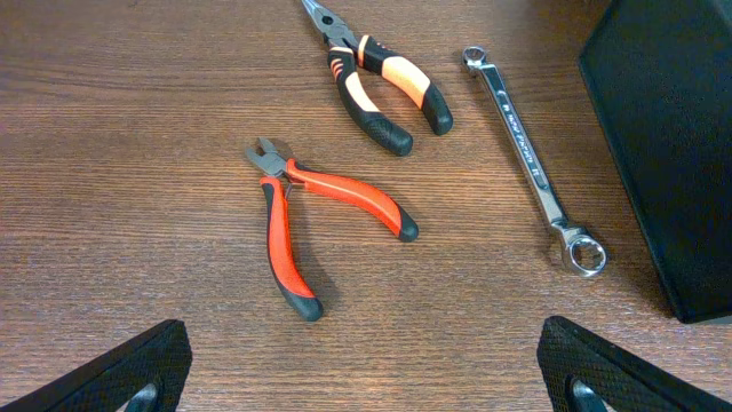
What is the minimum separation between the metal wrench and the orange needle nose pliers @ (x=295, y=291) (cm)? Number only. 7
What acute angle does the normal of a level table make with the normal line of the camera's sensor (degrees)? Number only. 27
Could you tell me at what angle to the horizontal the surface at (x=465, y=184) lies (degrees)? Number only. 0
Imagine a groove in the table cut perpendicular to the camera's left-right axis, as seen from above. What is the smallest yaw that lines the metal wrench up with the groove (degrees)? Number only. 14
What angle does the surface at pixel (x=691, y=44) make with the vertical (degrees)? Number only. 1
